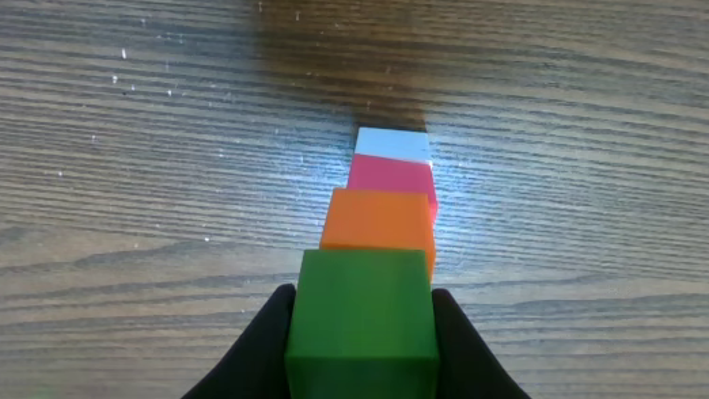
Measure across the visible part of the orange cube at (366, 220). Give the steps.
Real size ≈ 2.6 cm
Edges: (329, 210), (432, 238)
Apparent size = √((432 - 329)² + (238 - 210)²) = 107 px
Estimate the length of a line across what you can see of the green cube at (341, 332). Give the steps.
Real size ≈ 2.6 cm
Edges: (289, 332), (433, 332)
Apparent size = 433 - 289 = 144 px
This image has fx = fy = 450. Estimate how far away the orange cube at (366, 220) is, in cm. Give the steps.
Depth = focal length × real size / apparent size = 450 × 2.6 / 107 = 10.9 cm
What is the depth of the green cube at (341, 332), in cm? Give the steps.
Depth = focal length × real size / apparent size = 450 × 2.6 / 144 = 8.1 cm
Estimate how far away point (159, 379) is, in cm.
23.3
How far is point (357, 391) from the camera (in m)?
0.08
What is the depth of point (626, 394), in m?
0.22
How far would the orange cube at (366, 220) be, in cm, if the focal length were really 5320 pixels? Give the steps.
Depth = focal length × real size / apparent size = 5320 × 2.6 / 107 = 129.3 cm
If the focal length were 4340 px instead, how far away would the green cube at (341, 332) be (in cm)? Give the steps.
Depth = focal length × real size / apparent size = 4340 × 2.6 / 144 = 78.4 cm
